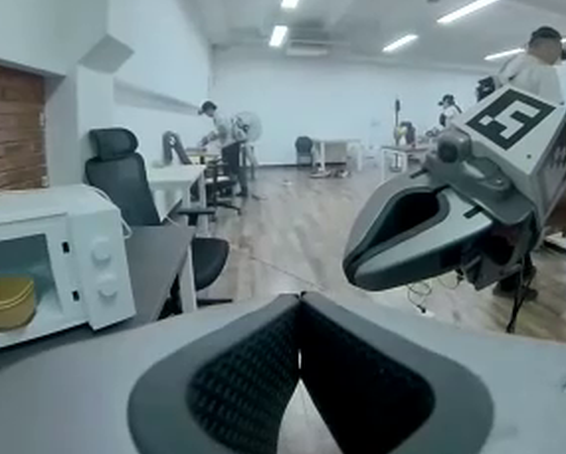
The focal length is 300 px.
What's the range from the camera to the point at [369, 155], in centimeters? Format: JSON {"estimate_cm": 492.1}
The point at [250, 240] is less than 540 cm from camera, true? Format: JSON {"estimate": true}
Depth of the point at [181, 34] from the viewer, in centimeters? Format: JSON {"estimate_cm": 314.1}
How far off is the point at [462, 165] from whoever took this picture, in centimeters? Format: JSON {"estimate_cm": 20.0}
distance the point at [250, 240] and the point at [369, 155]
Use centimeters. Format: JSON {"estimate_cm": 294.3}
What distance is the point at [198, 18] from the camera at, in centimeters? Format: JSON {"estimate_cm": 353.7}
